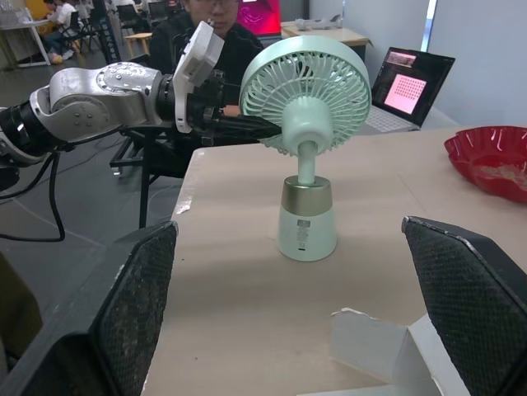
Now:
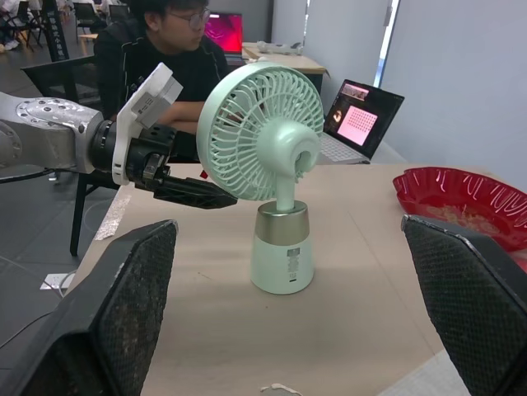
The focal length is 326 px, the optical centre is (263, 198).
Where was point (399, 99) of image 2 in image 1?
[449, 61]
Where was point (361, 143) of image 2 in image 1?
[410, 112]
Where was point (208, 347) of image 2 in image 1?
[282, 294]
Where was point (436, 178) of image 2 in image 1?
[490, 137]
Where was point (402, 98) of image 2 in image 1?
[452, 60]
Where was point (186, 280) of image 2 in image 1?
[256, 242]
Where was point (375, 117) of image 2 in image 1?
[423, 83]
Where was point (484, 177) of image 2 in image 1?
out of view
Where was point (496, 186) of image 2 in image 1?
out of view
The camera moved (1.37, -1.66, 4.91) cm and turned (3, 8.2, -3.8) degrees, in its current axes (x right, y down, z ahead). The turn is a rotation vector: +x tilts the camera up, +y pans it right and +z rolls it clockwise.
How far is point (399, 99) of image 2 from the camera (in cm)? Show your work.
In image 1: (449, 61)
Lens distortion: small
With the camera's turn undone = (449, 61) rotated by (-3, -8.2, 3.8) degrees = (396, 99)
Disparity in x = 396 − 399 = -3 px, too small to triangulate
Depth ≈ 94.3 cm
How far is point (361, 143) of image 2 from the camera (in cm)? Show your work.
In image 1: (410, 112)
Lens distortion: small
With the camera's turn undone = (410, 112) rotated by (-3, -8.2, 3.8) degrees = (360, 142)
Disparity in x = 360 − 361 = -1 px, too small to triangulate
Depth ≈ 104.0 cm
